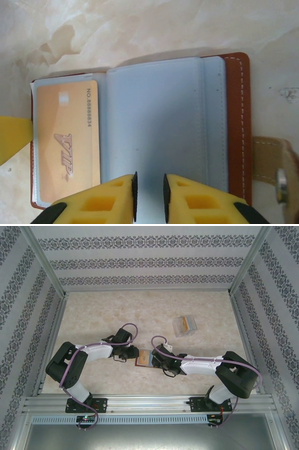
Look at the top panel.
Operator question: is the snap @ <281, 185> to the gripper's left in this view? no
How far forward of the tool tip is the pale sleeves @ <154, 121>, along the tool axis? Roughly 20 mm.
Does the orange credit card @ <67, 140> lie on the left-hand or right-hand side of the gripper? Left, I think.
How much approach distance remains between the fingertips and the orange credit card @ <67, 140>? The orange credit card @ <67, 140>: 35 mm.
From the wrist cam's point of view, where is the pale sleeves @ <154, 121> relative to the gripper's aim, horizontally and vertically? The move is 2 mm right and 25 mm up.
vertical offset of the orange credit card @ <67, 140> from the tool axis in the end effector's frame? Around 2 mm up, I think.
